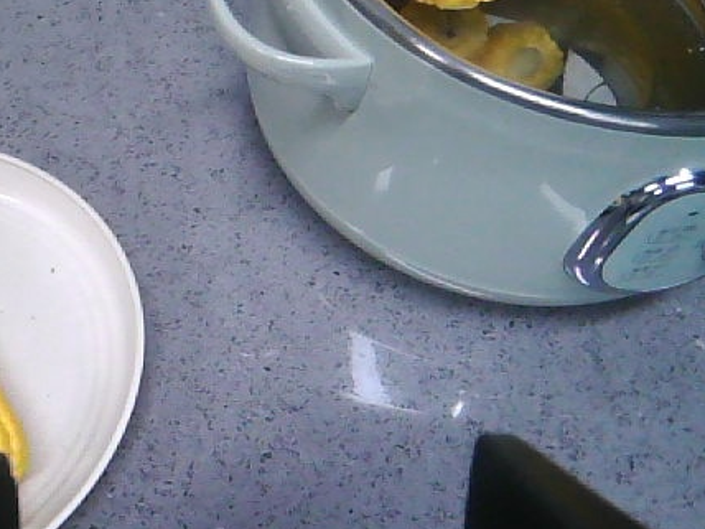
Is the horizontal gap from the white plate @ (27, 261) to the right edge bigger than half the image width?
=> yes
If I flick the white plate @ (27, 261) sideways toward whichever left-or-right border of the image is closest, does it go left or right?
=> left
